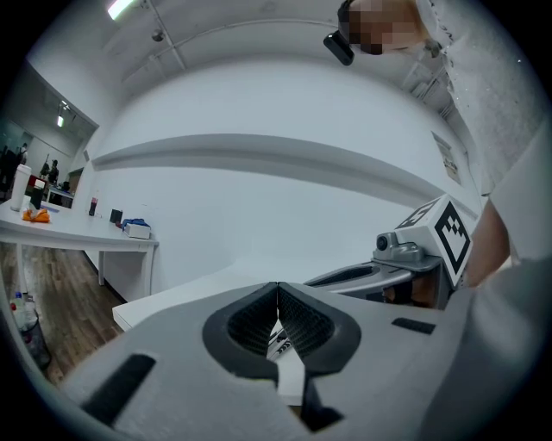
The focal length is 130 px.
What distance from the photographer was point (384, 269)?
3.93 inches

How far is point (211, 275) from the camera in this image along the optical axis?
1.459 feet

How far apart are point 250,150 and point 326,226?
682 mm

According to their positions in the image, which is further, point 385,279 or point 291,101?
point 291,101

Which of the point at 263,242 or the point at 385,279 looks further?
the point at 263,242

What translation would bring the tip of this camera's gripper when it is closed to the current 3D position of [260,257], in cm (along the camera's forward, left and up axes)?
(58.1, 9.4, -15.9)

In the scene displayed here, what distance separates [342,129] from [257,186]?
2.078ft

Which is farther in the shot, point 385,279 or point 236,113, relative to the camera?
point 236,113

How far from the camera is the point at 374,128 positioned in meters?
0.658

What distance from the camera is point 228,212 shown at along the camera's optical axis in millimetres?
742

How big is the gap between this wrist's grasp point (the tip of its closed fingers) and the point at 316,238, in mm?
630

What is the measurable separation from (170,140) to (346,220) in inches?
53.13

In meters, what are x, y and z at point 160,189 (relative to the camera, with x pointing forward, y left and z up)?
(0.796, 0.890, 0.221)

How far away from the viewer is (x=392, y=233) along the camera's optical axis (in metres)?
0.120

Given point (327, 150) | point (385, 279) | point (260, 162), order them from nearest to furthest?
point (385, 279) < point (327, 150) < point (260, 162)

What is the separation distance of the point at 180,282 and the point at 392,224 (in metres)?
1.432

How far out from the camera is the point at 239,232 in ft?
2.360

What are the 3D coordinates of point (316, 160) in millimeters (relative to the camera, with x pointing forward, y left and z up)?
(783, -256, 376)

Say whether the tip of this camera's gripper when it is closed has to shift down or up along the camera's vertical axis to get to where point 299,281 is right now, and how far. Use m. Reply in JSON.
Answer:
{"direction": "down", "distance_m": 0.288}

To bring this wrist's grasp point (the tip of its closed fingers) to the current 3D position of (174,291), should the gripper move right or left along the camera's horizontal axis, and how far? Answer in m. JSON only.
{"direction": "left", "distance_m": 0.259}

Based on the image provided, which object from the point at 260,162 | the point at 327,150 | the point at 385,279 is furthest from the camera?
the point at 260,162

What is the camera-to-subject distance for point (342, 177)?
2.492 ft

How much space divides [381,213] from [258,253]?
0.814 metres

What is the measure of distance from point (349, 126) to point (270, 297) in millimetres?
978

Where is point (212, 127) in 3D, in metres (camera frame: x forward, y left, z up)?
(0.683, 0.409, 0.587)

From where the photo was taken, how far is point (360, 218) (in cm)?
71.1

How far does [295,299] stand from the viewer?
7.7cm
